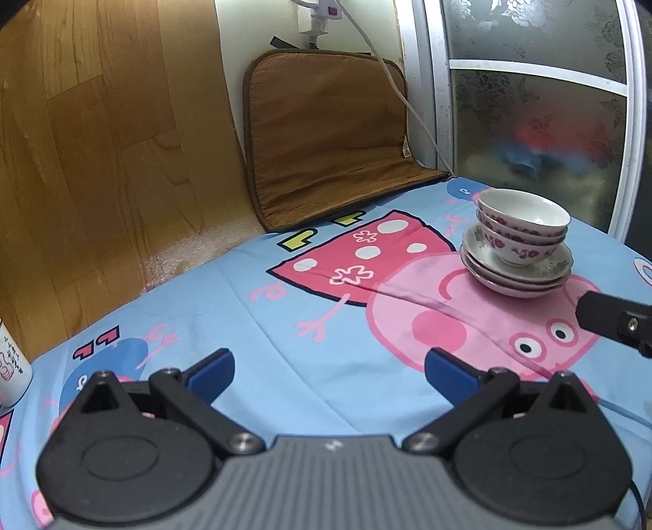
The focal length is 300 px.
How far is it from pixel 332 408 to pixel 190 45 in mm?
470

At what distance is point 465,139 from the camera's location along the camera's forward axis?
1.937 ft

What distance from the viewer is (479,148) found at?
57.6 centimetres

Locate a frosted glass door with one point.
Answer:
(537, 122)

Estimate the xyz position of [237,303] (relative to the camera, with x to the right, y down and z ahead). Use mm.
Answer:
(-97, 24, 298)

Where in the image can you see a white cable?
(410, 107)

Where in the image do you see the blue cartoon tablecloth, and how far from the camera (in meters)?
(265,309), 0.284 meters

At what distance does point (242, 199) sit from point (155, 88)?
23.1 centimetres

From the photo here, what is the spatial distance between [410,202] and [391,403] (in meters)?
0.34

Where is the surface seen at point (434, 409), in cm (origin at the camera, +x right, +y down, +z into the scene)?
(6.5, 8.2, 17.4)

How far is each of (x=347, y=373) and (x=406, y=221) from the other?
0.24 m

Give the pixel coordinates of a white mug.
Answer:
(10, 371)

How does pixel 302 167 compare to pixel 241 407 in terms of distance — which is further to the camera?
pixel 302 167

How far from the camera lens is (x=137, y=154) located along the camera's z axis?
328mm

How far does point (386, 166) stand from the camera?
1.872 ft

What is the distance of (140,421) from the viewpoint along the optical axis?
57mm

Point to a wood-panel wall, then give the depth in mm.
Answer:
[102, 142], 286 mm

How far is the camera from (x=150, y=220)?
14.93 inches

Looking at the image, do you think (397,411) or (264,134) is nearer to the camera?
(397,411)

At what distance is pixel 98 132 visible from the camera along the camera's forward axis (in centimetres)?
27.5

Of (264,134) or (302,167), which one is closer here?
(264,134)

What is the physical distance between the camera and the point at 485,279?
23.8 centimetres
